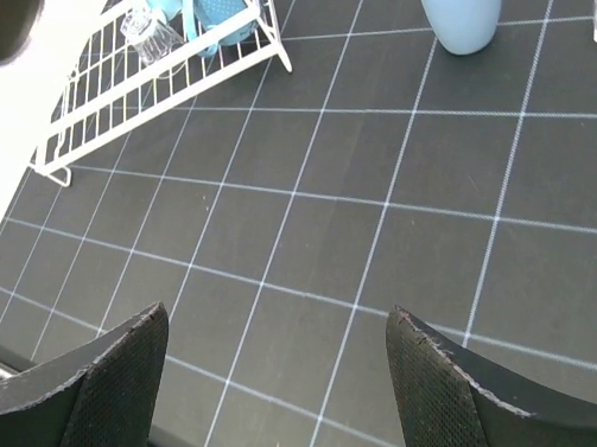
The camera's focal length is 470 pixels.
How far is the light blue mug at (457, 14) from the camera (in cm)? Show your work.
Real size ~ 6.7 cm
Opposite edges: (426, 14), (499, 14)
Size in pixels = 499 - 426 = 73 px
Depth = focal length * real size / size in pixels = 470 * 6.7 / 73 = 43.1 cm
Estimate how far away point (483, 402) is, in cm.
7.8
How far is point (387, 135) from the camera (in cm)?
49.3
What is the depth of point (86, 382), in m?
0.088
